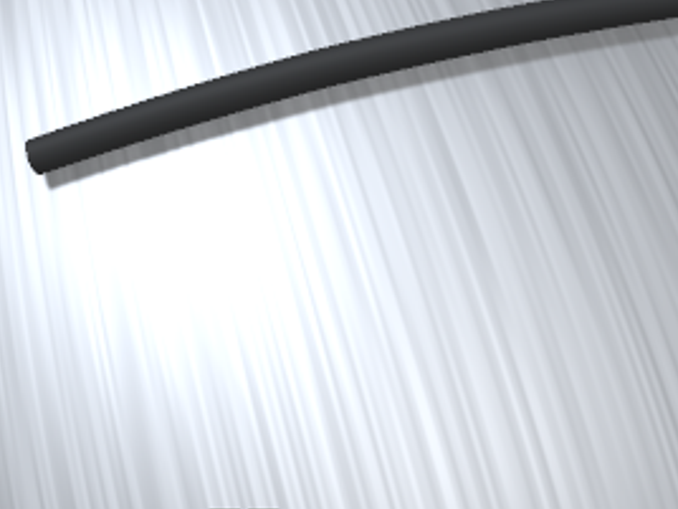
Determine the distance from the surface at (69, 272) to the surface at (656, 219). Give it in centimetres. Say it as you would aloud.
nine centimetres
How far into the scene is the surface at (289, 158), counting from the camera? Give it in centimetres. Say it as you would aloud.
thirteen centimetres
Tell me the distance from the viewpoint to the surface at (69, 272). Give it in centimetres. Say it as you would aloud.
thirteen centimetres
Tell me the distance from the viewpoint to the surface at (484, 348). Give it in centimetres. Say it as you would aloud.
twelve centimetres
